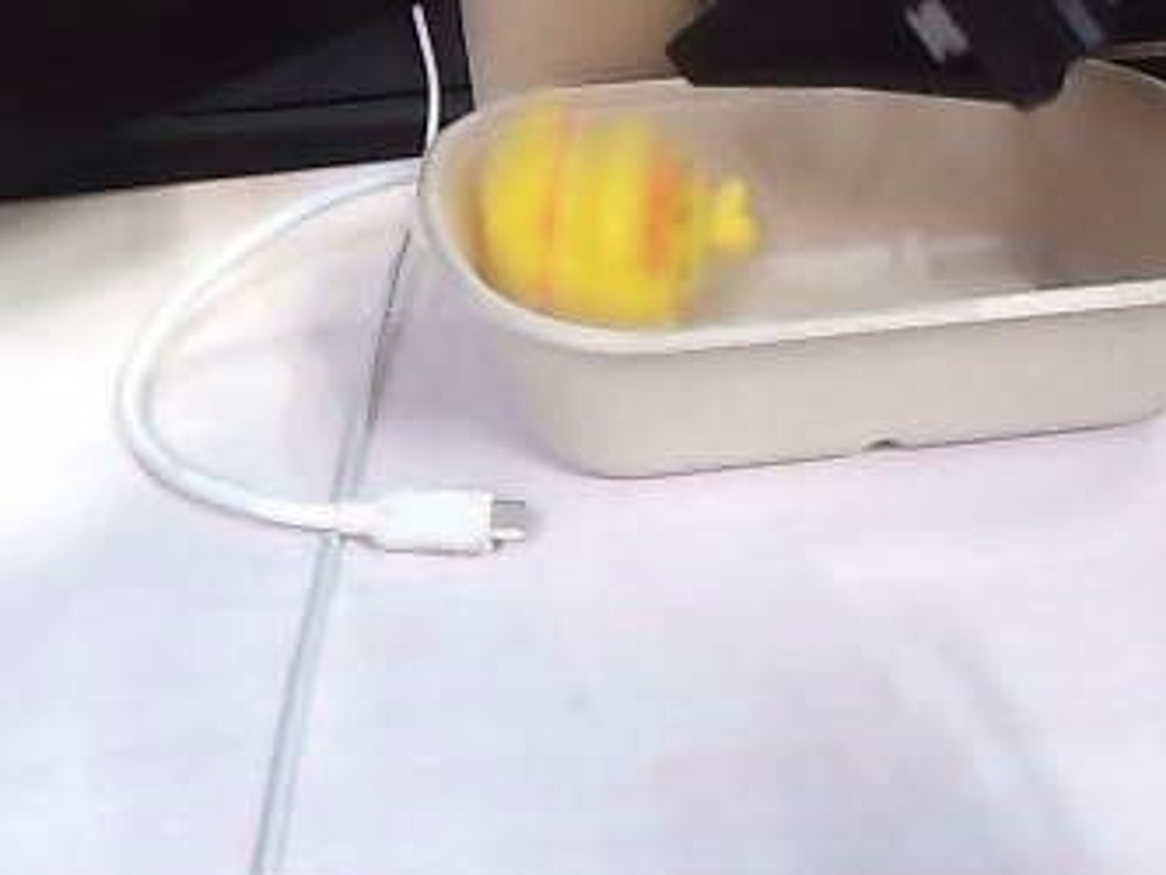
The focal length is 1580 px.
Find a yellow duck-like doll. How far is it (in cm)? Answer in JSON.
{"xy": [607, 211], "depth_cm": 36.4}
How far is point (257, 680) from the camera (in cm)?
29.5
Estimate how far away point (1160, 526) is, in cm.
32.2
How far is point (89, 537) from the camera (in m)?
0.33
